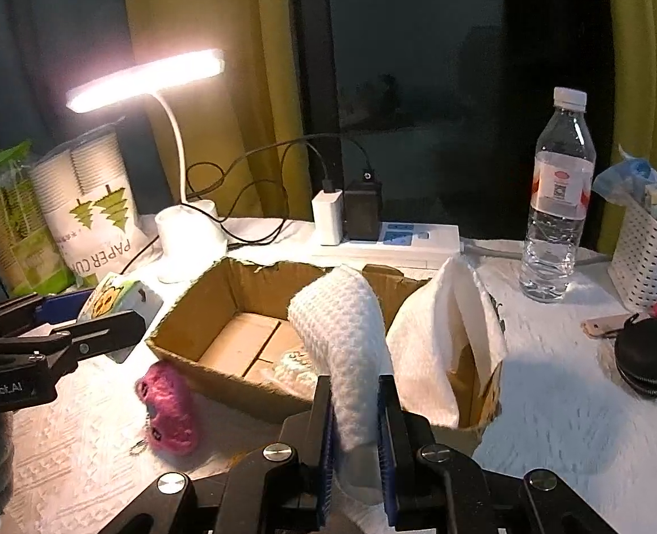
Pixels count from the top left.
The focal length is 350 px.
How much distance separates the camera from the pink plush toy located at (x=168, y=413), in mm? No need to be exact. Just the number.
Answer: 227
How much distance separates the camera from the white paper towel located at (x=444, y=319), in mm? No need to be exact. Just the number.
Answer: 228
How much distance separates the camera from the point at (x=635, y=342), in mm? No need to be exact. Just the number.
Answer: 214
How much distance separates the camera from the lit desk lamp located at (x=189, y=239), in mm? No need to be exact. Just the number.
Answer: 461
